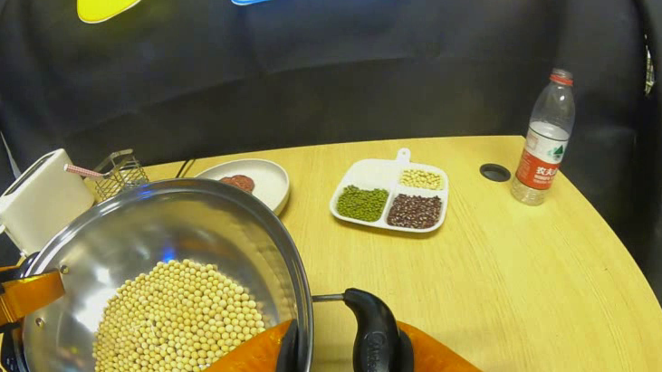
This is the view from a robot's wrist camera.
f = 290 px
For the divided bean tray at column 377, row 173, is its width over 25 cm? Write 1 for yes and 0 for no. 0
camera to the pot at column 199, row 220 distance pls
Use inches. ~8.7 in.
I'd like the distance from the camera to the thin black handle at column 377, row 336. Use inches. ~4.2 in.
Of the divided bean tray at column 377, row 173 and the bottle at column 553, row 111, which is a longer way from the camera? The divided bean tray.
